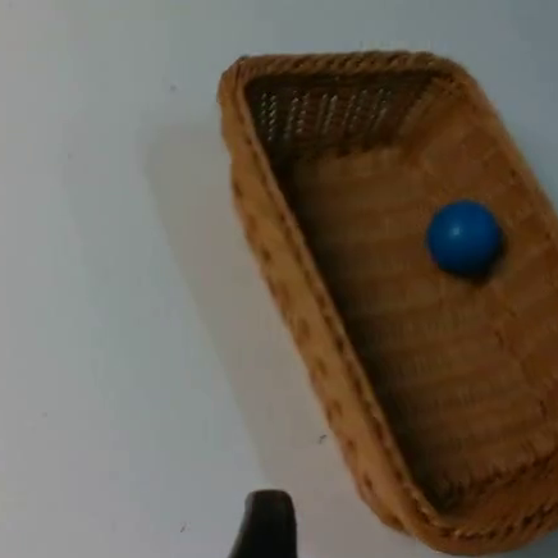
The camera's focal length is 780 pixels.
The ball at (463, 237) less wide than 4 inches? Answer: Yep
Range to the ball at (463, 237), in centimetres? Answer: 49.1 centimetres
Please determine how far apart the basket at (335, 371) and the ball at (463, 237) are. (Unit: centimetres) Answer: 14.8 centimetres
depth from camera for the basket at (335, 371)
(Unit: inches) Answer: 15.9 inches
